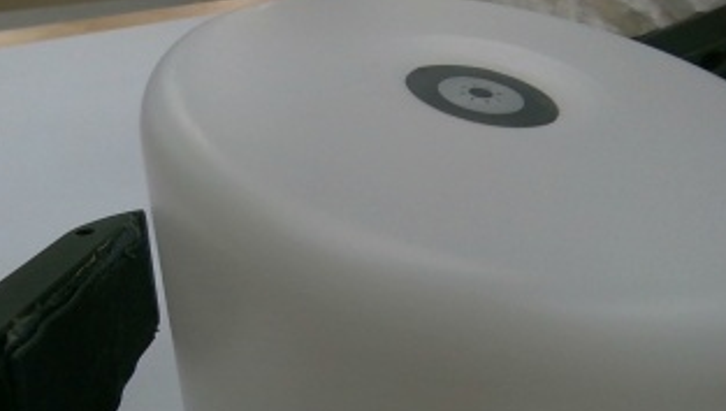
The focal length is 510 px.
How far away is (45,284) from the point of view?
6.6 cm

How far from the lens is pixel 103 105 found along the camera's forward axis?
29.2cm

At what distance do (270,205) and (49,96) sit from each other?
309 mm

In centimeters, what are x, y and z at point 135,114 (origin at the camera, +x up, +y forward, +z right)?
(5.2, 28.8, -13.1)

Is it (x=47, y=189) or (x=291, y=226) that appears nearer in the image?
(x=291, y=226)

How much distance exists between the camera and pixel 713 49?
0.161m

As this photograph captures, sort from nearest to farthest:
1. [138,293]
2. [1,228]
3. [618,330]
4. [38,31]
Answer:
1. [618,330]
2. [138,293]
3. [1,228]
4. [38,31]

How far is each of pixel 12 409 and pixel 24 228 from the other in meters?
0.176

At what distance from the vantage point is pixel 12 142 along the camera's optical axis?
0.252 metres

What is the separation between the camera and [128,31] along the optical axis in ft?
1.279

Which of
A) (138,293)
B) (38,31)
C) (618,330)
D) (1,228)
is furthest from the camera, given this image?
(38,31)

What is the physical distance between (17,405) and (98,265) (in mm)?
20

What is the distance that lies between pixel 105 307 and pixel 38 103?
0.272 m

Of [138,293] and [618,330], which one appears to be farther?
[138,293]

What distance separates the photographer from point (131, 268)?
0.251ft

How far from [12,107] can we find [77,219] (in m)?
0.117

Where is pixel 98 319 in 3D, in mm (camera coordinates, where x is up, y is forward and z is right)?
(-16, 70, -38)

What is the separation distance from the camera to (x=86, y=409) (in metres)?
0.069

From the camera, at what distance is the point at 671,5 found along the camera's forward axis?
0.597 ft

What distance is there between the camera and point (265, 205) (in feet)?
0.161

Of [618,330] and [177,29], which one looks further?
[177,29]

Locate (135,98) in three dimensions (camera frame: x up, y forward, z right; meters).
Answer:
(0.065, 0.303, -0.138)

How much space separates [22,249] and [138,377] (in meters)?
0.081
